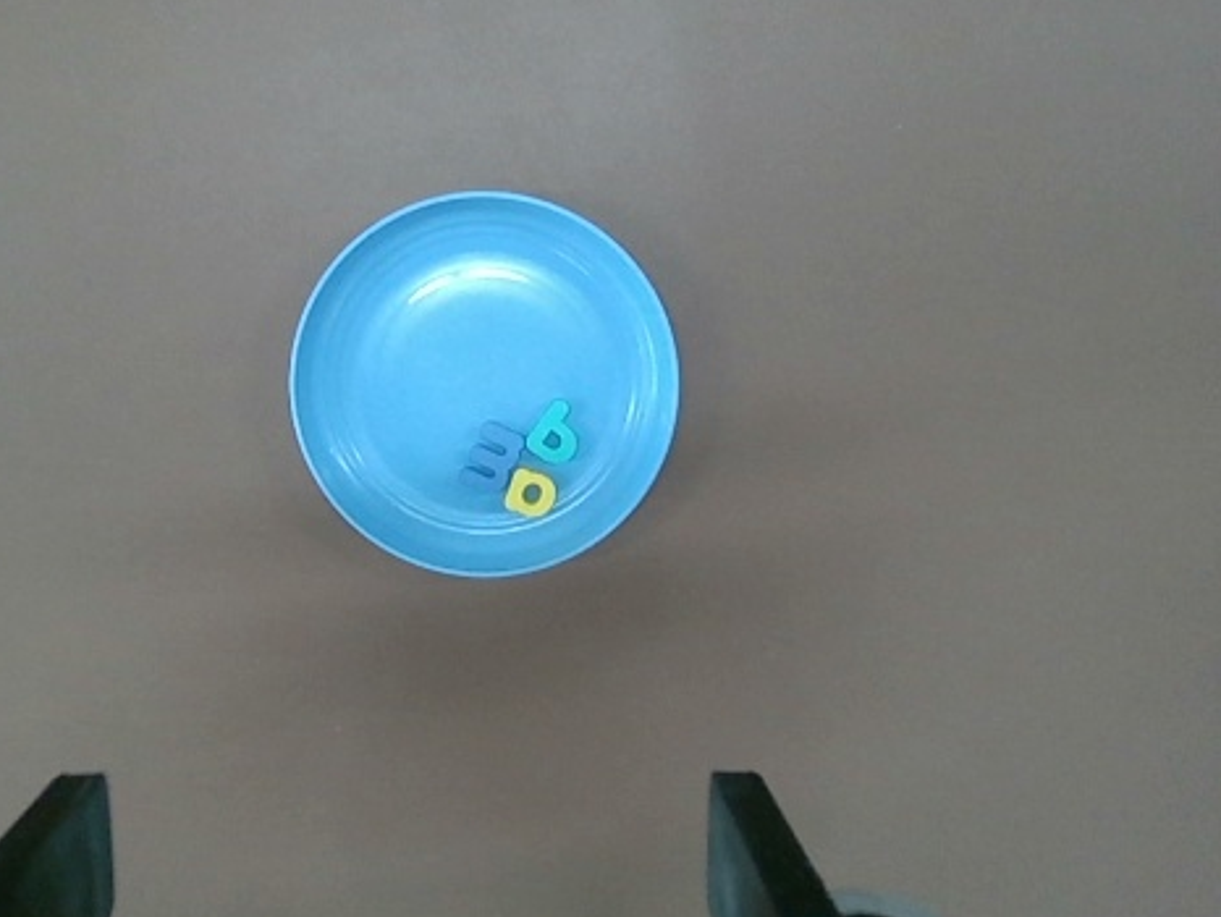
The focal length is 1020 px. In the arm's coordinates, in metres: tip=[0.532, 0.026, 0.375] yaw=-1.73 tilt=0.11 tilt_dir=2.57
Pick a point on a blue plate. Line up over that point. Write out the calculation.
Blue plate: pixel (483, 373)
Where the gripper would land: (488, 396)
Error right in the picture ≈ -0.003 m
Error up in the picture ≈ 0.012 m
Picture right, in the arm's axes = (cos(yaw), sin(yaw)) = (cos(-1.73), sin(-1.73)) = (-0.159, -0.987)
Picture up, in the arm's axes = (-sin(yaw), cos(yaw)) = (0.987, -0.159)
Move = error right × picture right + error up × picture up = -0.003 × (-0.159, -0.987) + 0.012 × (0.987, -0.159) = (0.012, 0.001) m
Goal = tip + move = (0.532, 0.026) + (0.012, 0.001) = (0.544, 0.027) m
Length of the move = √(0.012² + 0.001²) = 0.012 m
Lined up to begin with (within 0.02 m)? 0.012 < 0.02, so yes
